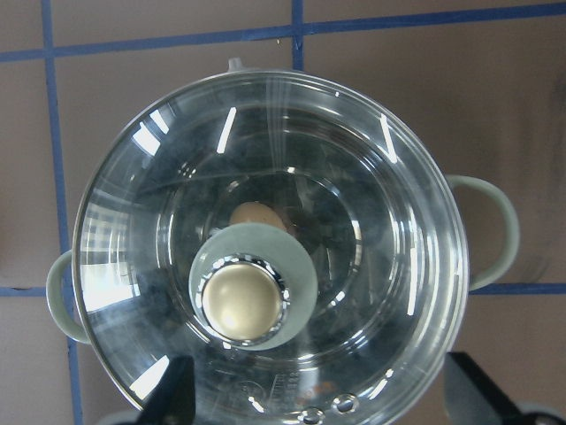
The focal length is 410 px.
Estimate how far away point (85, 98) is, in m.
0.396
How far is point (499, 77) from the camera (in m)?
0.347
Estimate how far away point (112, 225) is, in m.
0.273
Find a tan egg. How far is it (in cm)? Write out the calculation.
Location: (248, 212)
Edge pixels: (233, 212), (279, 217)
Size in pixels = √((279 - 233)² + (217 - 212)²) = 46 px
Actual size ≈ 3.7 cm
Depth = focal length · actual size / size in pixels = 410 · 3.7 / 46 = 33.0 cm
